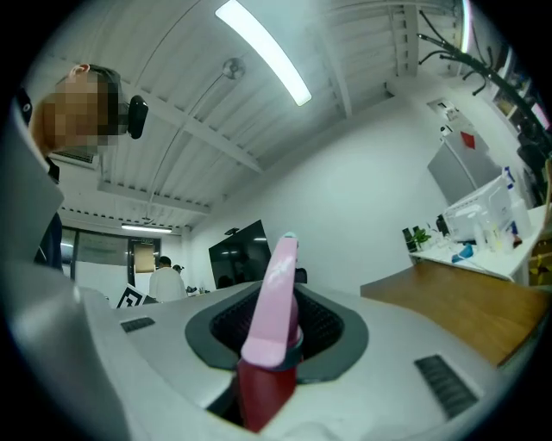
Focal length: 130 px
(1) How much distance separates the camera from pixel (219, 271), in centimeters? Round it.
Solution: Approximately 179 cm.
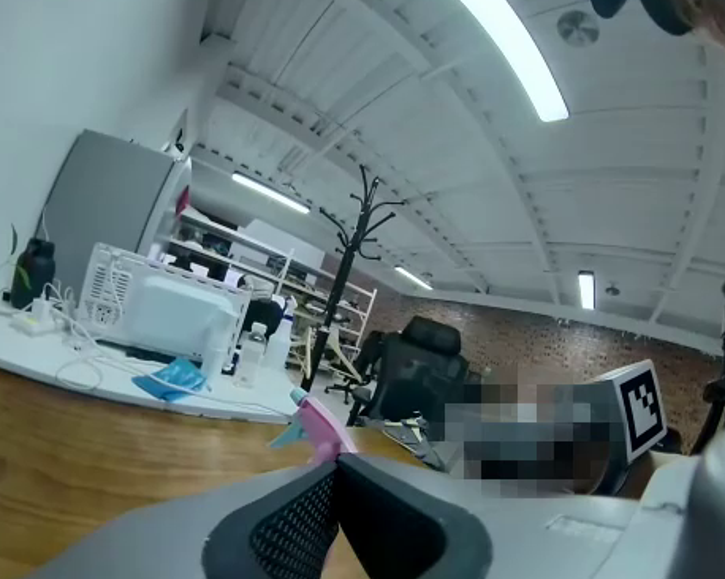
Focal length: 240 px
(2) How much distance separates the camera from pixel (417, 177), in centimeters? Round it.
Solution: Approximately 261 cm.
